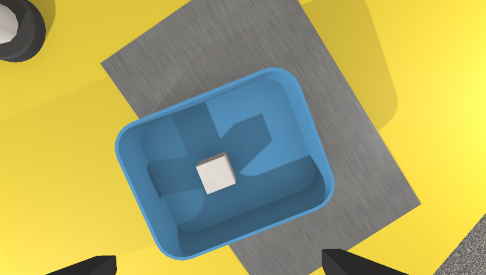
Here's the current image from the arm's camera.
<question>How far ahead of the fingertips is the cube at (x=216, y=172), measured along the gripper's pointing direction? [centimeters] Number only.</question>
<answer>21.7</answer>
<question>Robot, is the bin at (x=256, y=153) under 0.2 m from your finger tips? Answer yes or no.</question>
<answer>no</answer>
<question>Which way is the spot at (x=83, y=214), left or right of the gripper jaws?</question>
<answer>left</answer>
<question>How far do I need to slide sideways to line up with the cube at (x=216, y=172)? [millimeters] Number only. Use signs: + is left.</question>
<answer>+21</answer>
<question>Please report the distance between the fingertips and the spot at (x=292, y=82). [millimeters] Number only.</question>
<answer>234</answer>
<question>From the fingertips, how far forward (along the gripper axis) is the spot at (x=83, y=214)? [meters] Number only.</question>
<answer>0.263</answer>
